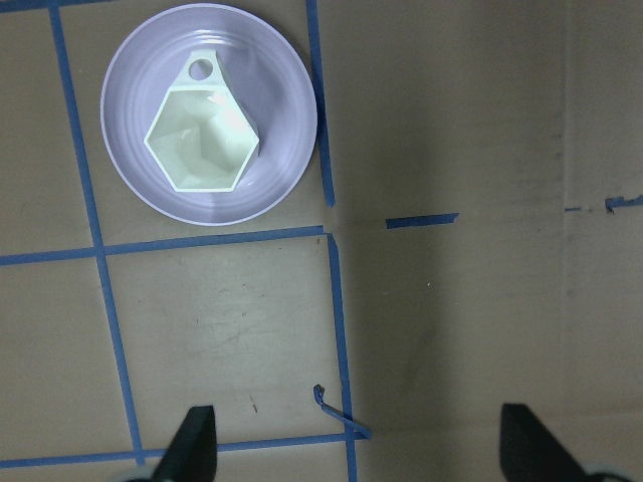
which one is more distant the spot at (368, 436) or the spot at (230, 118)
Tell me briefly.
That would be the spot at (368, 436).
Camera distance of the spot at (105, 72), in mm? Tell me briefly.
419 millimetres from the camera.
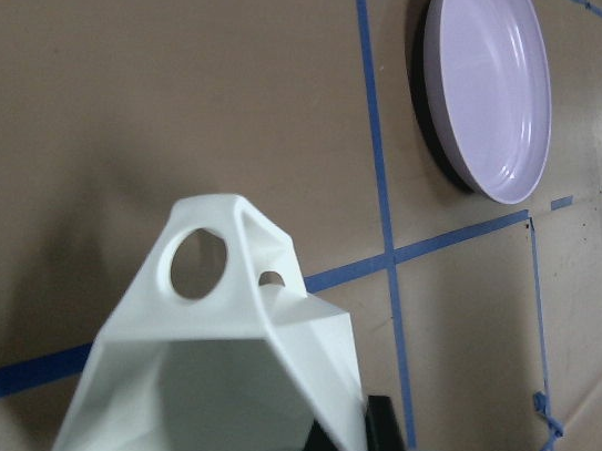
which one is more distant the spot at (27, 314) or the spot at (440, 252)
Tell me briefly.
That would be the spot at (440, 252).
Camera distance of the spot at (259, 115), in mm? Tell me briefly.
259 millimetres from the camera.
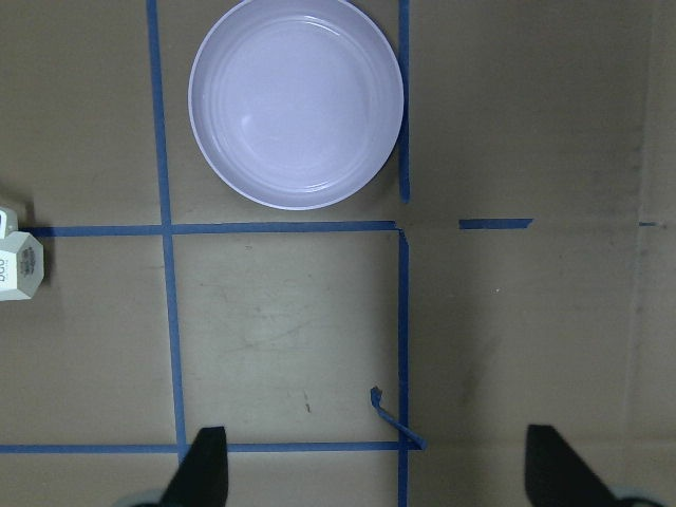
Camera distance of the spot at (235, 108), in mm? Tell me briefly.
469 millimetres from the camera.
